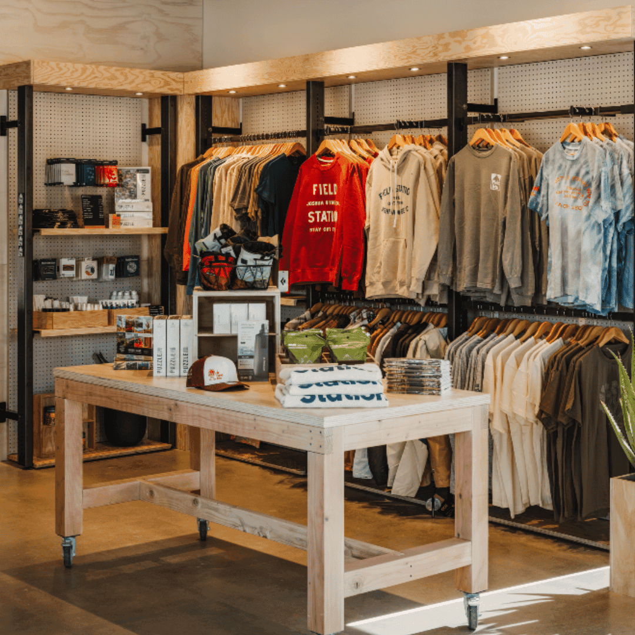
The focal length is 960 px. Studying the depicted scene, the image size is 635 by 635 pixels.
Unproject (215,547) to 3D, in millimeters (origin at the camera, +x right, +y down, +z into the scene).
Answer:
(-532, 1201, 4984)

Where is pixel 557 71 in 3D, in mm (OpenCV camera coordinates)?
(1395, -1429, 5547)

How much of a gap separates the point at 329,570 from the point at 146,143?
198 inches

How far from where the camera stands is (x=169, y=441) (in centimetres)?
755

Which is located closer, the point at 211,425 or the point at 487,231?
the point at 211,425

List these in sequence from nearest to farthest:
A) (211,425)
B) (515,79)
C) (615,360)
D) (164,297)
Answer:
(211,425) < (615,360) < (515,79) < (164,297)

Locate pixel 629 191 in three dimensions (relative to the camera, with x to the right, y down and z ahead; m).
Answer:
(1.58, -0.64, 4.82)

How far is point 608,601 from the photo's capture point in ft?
13.9

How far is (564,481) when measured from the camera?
4.98m

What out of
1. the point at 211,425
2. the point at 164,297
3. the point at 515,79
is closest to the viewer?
the point at 211,425

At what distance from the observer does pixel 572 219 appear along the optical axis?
4.94m

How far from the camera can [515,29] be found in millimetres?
5109

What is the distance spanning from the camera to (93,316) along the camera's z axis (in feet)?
23.1

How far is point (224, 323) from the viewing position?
4477 millimetres

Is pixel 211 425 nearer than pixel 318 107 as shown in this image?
Yes

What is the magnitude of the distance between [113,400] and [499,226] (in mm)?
2293

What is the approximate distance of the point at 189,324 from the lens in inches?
177

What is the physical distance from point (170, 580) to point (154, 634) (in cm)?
64

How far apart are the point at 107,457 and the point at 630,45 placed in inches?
181

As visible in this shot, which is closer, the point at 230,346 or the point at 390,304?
the point at 230,346

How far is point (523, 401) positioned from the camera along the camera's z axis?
5051 mm

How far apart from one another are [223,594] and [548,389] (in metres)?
1.93

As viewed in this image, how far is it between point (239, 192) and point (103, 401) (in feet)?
8.50
